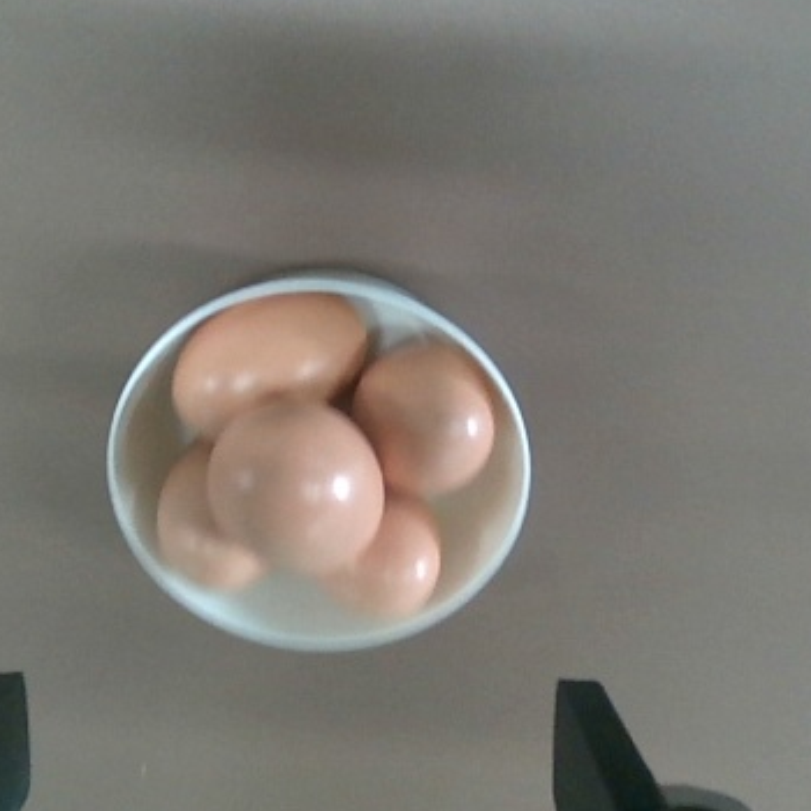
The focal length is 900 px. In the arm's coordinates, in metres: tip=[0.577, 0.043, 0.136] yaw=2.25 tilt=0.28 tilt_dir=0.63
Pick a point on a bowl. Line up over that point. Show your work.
Bowl: pixel (311, 629)
Going straight down, the gripper lands at: (318, 504)
Error right in the image: about -0.005 m
Error up in the image: about -0.062 m
Image right, in the arm's axes = (cos(yaw), sin(yaw)) = (cos(2.25), sin(2.25)) = (-0.628, 0.778)
Image up, in the arm's axes = (-sin(yaw), cos(yaw)) = (-0.778, -0.628)
Move = error right * image right + error up * image up = -0.005 * (-0.628, 0.778) + (-0.062) * (-0.778, -0.628) = (0.051, 0.035) m
New position = tip + move = (0.577, 0.043) + (0.051, 0.035) = (0.628, 0.078) m
Length of the move = sqrt(0.051^2 + 0.035^2) = 0.062 m
Lined up before the move (within 0.02 m)? 0.062 >= 0.02, so no
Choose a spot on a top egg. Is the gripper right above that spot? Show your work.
Top egg: pixel (295, 483)
Going straight down, the gripper lands at: (318, 504)
Error right in the image: about -0.006 m
Error up in the image: about 0.006 m
Image right, in the arm's axes = (cos(yaw), sin(yaw)) = (cos(2.25), sin(2.25)) = (-0.628, 0.778)
Image up, in the arm's axes = (-sin(yaw), cos(yaw)) = (-0.778, -0.628)
Move = error right * image right + error up * image up = -0.006 * (-0.628, 0.778) + 0.006 * (-0.778, -0.628) = (-0.001, -0.008) m
New position = tip + move = (0.577, 0.043) + (-0.001, -0.008) = (0.576, 0.035) m
Length of the move = sqrt((-0.001)^2 + (-0.008)^2) = 0.008 m
Lined up (within 0.02 m)? 0.008 < 0.02, so yes
